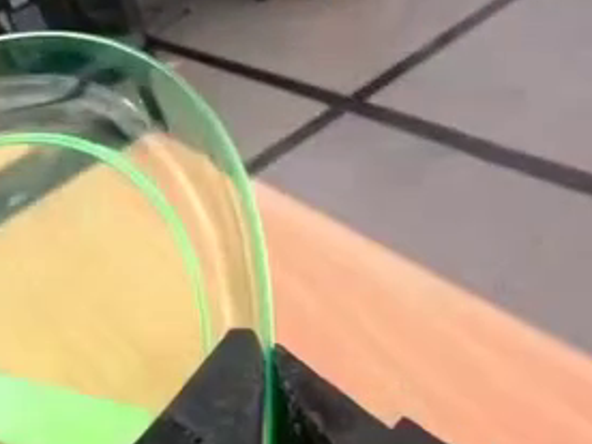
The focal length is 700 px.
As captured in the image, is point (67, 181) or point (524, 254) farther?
point (524, 254)

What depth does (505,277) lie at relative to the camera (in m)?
1.461

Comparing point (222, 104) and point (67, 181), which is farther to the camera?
point (222, 104)

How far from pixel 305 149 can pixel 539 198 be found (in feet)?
2.074

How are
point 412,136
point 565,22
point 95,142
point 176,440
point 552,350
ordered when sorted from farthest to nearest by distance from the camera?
point 565,22 → point 412,136 → point 95,142 → point 552,350 → point 176,440

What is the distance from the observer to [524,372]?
0.139 meters

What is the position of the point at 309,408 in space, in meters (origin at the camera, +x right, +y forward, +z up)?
(0.001, 0.079, -0.021)

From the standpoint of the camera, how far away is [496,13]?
2344 millimetres

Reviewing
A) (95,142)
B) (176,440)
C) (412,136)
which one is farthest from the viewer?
(412,136)

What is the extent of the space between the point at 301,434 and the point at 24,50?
0.140m

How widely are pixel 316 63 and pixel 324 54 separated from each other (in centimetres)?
6.4

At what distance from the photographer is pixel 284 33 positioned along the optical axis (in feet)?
8.446

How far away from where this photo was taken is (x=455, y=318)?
6.01 inches

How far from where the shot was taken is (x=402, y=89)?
2110mm

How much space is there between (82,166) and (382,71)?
82.62 inches

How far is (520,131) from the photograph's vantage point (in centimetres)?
183.6

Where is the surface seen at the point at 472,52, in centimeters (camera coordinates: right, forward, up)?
(51.5, 218.7, 50.6)

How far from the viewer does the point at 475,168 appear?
1.757 metres

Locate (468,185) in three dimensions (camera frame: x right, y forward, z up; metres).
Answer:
(0.394, 1.710, 0.085)

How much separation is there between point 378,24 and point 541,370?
2.435m

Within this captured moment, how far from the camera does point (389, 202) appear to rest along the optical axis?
1720 mm

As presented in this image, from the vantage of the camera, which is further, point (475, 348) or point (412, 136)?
point (412, 136)

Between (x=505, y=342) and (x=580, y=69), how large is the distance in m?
2.023
